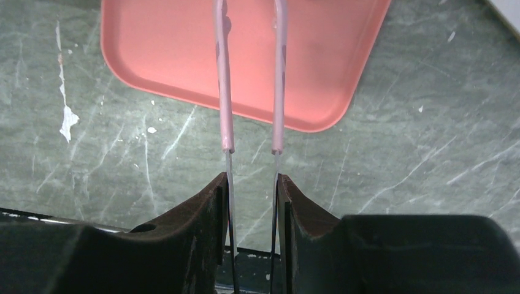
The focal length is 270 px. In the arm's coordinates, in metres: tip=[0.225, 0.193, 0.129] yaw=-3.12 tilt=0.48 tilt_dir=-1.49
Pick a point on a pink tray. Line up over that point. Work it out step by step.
Pink tray: at (157, 33)
Going straight down, the gripper lands at: (262, 121)
Gap right in the image ~ -0.090 m
Gap up in the image ~ 0.076 m
Image right, in the arm's axes = (cos(yaw), sin(yaw)) = (cos(-3.12), sin(-3.12)) = (-1.000, -0.022)
Image up, in the arm's axes = (-sin(yaw), cos(yaw)) = (0.022, -1.000)
Move = gap right * image right + gap up * image up = -0.090 * (-1.000, -0.022) + 0.076 * (0.022, -1.000) = (0.092, -0.074) m
Goal = tip + move = (0.225, 0.193) + (0.092, -0.074) = (0.317, 0.119) m
Length of the move = sqrt(0.092**2 + (-0.074)**2) = 0.118 m
Lined up to begin with (within 0.02 m)? 0.118 >= 0.02, so no
